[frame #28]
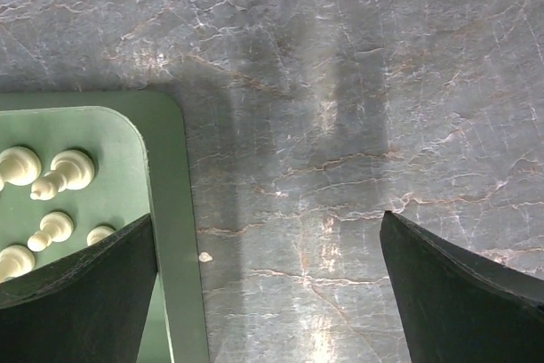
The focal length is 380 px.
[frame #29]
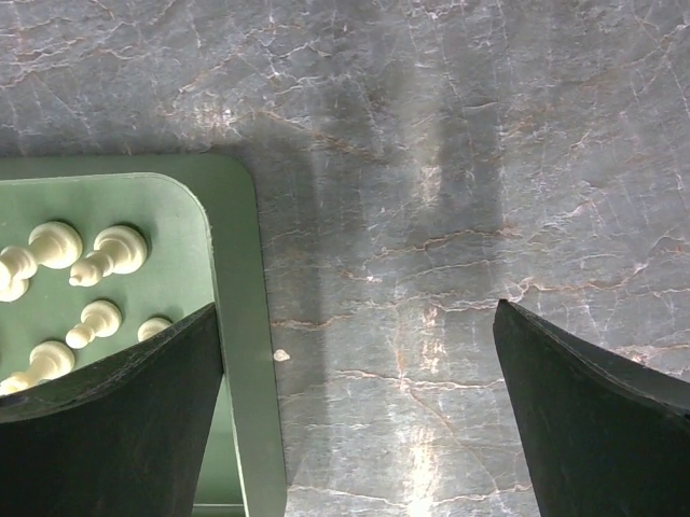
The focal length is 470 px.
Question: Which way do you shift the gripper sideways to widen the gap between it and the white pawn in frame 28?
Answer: Right.

